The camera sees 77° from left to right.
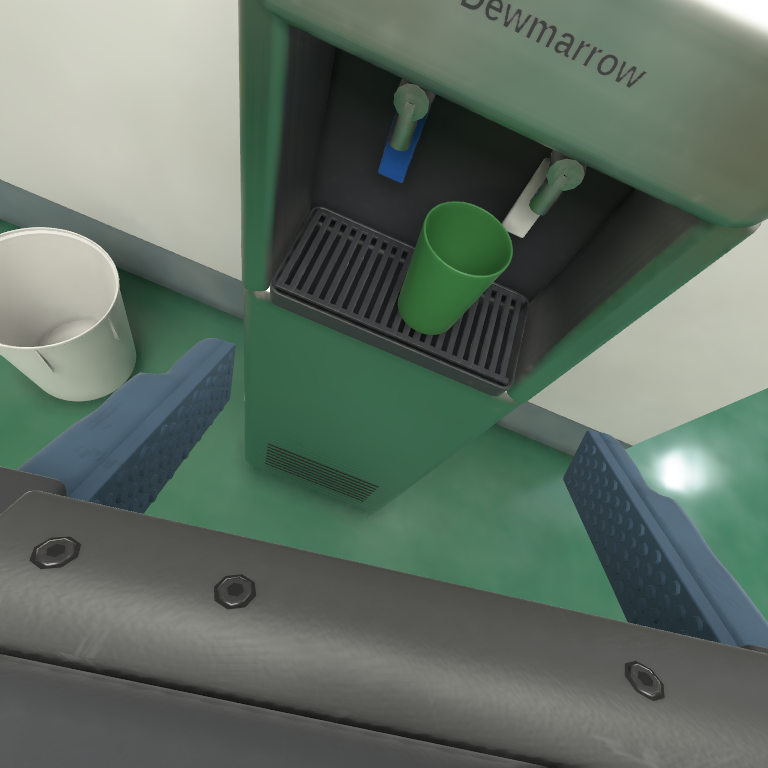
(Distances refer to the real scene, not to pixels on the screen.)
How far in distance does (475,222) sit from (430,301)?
75 millimetres

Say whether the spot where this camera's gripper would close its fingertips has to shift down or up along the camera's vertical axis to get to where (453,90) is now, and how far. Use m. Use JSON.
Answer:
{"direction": "up", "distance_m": 0.161}

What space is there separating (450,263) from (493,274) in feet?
0.28

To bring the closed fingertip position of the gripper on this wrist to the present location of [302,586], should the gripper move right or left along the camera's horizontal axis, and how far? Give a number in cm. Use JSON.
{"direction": "left", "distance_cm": 1.7}

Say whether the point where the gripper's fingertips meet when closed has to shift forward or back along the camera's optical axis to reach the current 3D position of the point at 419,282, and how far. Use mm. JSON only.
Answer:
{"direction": "forward", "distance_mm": 237}

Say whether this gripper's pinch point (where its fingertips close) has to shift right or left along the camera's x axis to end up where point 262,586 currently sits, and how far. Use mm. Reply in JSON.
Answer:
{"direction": "left", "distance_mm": 22}

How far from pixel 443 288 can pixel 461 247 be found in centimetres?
6.9

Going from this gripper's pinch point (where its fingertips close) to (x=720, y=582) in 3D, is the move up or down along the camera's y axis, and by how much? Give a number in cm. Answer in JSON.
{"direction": "down", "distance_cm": 3.1}

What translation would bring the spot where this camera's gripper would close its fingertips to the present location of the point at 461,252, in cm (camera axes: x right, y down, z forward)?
(6.1, -12.6, 27.3)

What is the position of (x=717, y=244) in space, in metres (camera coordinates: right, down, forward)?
(0.193, -0.081, 0.278)

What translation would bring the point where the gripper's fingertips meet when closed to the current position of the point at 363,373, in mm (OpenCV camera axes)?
(-30, -21, 373)

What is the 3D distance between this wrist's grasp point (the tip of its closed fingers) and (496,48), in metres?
0.19

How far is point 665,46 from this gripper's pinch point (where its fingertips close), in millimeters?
197

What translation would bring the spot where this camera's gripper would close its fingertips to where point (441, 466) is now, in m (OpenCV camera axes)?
(0.128, 0.185, 0.981)

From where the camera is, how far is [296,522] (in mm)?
999

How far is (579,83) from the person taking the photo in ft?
0.74

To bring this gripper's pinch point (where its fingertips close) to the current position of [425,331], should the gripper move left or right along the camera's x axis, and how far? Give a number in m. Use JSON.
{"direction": "right", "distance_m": 0.031}

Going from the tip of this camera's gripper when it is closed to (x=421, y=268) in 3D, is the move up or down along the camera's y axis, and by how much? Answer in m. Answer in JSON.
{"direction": "up", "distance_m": 0.100}

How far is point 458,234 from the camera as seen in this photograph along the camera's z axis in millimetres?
411

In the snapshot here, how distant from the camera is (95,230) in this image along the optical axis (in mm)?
1035
